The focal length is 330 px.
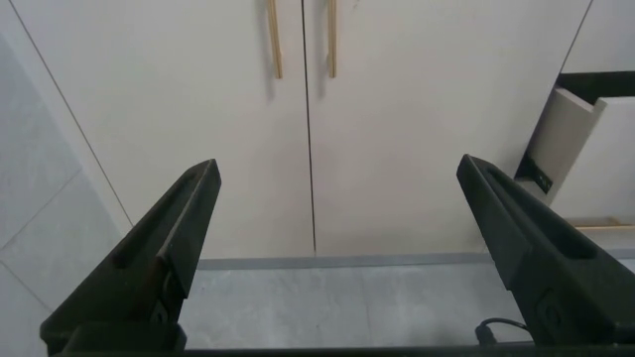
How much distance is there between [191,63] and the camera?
500 millimetres

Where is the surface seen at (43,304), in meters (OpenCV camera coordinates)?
(-0.458, 0.197, 0.522)

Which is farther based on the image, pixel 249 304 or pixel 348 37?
pixel 249 304

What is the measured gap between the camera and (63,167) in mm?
569

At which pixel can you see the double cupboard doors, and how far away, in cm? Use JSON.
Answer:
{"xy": [309, 89], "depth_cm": 53.2}

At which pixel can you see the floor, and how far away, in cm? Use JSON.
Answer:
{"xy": [327, 297], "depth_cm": 82.4}

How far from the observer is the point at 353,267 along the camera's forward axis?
88.4cm

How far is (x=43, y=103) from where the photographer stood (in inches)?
20.74

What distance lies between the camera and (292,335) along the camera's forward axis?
2.459 feet

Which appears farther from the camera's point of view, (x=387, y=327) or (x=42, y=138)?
(x=387, y=327)

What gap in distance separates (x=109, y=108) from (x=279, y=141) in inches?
11.63

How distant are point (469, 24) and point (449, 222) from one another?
425 millimetres

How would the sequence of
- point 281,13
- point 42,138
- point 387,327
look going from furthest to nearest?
point 387,327 > point 42,138 > point 281,13

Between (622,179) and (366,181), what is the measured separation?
0.43 m

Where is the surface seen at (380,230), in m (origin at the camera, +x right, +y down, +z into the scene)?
(0.146, 0.103, 0.747)

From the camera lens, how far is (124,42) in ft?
1.56

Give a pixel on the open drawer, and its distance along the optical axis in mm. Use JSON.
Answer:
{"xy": [581, 109], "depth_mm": 489}

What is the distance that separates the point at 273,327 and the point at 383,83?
0.60 m

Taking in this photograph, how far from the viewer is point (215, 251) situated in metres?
0.77

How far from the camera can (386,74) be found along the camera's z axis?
0.52 meters
